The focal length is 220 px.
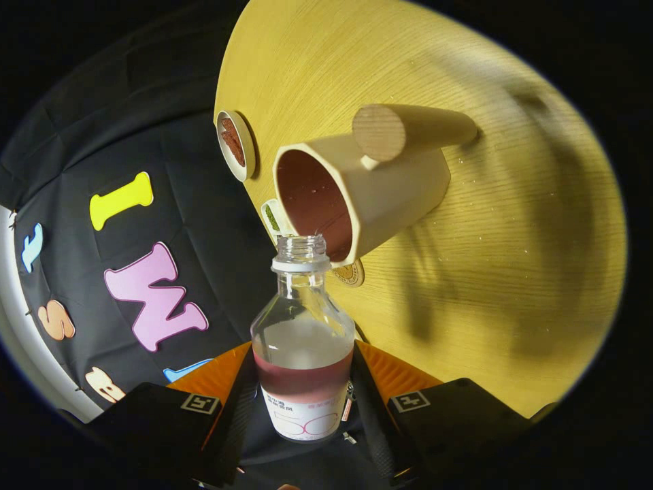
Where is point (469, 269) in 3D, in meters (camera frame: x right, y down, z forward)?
(0.136, 0.024, 0.180)

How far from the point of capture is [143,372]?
1.494 ft

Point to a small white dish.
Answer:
[237, 145]

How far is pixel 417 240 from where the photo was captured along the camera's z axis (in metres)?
0.220

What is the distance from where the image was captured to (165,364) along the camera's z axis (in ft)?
1.646

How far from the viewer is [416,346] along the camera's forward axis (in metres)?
0.298

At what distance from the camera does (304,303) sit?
11.0 centimetres

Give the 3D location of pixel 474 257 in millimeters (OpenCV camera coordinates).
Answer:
(135, 11, 171)

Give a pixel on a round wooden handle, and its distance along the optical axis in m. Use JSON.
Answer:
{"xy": [403, 129], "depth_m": 0.067}

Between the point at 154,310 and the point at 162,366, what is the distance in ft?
0.788

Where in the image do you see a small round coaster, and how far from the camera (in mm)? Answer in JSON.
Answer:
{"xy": [350, 274], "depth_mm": 356}

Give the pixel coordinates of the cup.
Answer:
[390,190]

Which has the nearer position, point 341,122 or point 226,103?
point 341,122

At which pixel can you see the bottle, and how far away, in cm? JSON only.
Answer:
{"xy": [305, 340], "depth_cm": 10.1}

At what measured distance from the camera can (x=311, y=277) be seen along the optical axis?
111 mm

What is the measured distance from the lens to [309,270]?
0.353ft

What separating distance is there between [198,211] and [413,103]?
0.723m

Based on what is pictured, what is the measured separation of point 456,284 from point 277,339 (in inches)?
7.36

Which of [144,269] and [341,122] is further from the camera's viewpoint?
[144,269]

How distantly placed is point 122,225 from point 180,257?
289 millimetres

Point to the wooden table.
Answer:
(512, 224)

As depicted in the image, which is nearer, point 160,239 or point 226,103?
point 226,103

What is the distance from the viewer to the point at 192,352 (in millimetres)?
553
